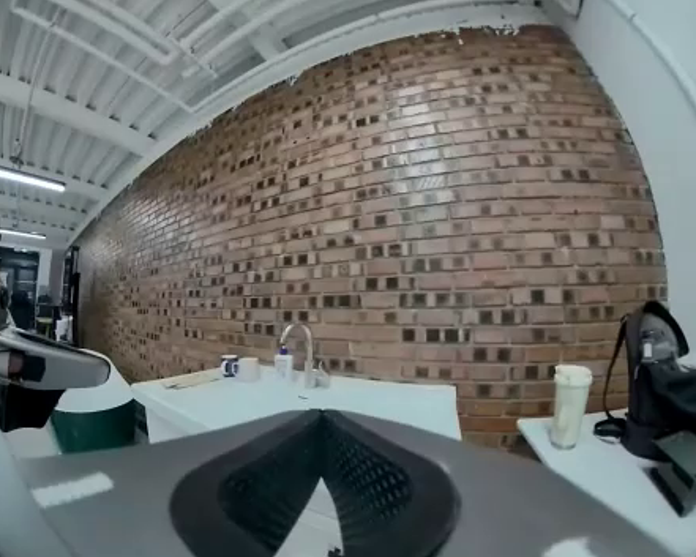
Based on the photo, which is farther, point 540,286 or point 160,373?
point 160,373

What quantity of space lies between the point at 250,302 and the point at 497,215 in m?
1.043

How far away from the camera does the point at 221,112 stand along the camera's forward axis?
1357 millimetres

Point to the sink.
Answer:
[291, 399]

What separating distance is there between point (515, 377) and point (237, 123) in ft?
6.072

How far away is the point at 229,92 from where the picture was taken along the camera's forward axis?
48.77 inches

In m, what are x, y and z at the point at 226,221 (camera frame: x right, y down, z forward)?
(-0.639, -0.309, 1.158)

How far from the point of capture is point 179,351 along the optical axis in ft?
3.995

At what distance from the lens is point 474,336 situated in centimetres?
70.1

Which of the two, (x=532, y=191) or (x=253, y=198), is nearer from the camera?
(x=532, y=191)

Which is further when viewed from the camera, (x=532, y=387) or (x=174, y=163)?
(x=174, y=163)

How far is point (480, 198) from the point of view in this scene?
74.3cm

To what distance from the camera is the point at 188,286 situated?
122.8 cm

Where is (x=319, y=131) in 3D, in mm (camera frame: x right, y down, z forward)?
(-121, -680, 1008)

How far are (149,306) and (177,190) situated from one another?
2.896 ft

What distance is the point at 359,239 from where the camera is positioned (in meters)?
0.880

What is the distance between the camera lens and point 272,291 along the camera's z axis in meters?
0.996

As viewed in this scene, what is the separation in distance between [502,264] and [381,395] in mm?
568
